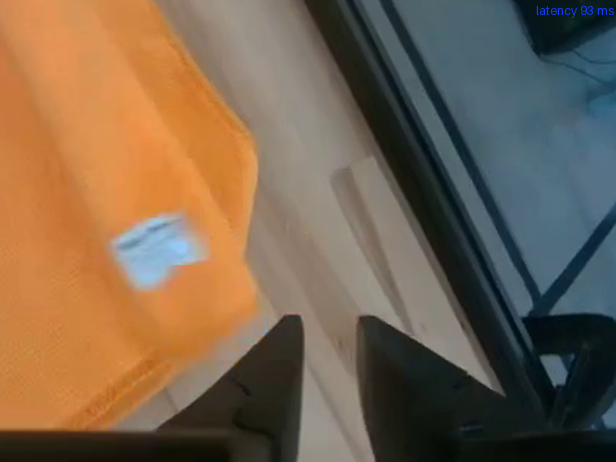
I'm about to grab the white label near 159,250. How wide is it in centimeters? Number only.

2.8

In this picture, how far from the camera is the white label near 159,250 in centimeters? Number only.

17.0

